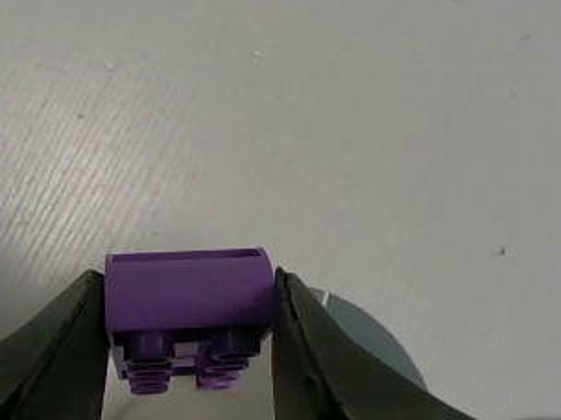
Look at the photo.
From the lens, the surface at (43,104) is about 29cm away.
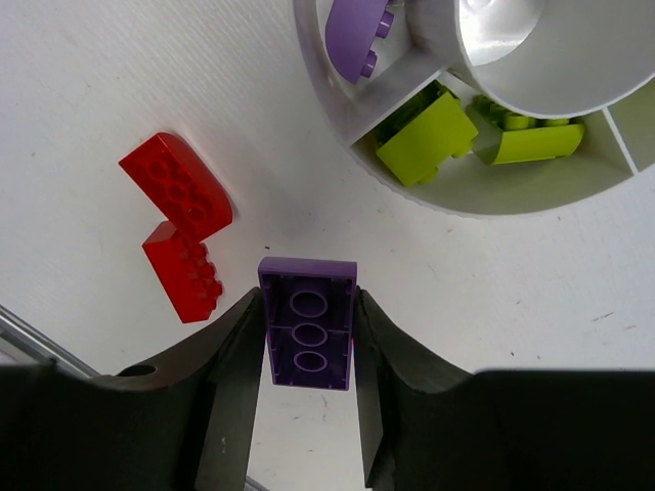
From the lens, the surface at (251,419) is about 11cm away.
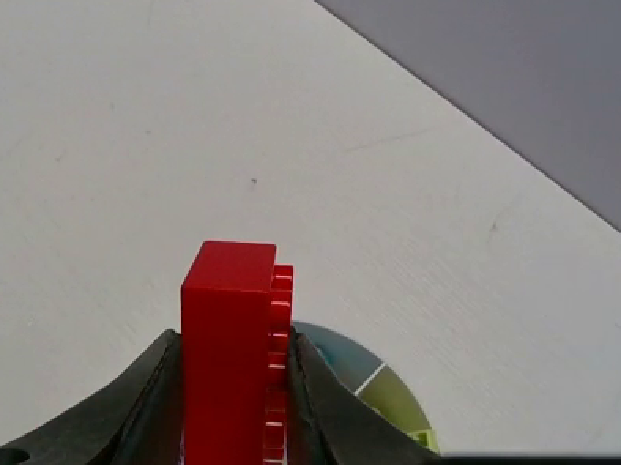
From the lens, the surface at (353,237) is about 43cm away.
